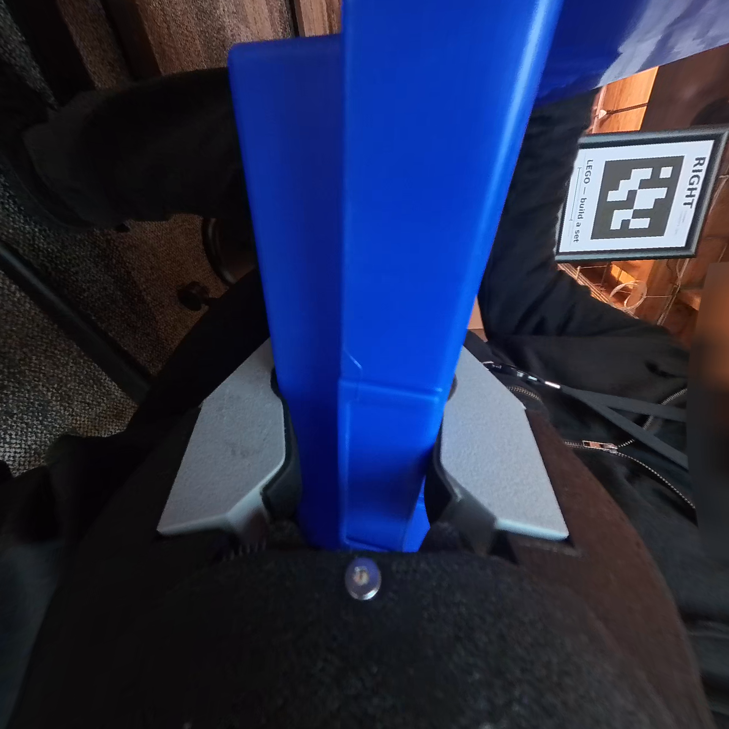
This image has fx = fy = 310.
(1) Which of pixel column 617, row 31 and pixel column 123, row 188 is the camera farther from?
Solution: Pixel column 123, row 188.
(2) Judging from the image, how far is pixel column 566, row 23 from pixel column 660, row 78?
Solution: 4383 mm.
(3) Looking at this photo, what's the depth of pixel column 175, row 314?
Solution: 733 mm.
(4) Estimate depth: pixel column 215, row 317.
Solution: 315 mm.
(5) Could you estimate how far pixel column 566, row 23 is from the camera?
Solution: 66 mm.
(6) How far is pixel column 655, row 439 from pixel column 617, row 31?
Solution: 309 mm.
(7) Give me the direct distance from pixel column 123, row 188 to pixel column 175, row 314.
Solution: 391 mm.
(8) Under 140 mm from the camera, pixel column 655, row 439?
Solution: No.
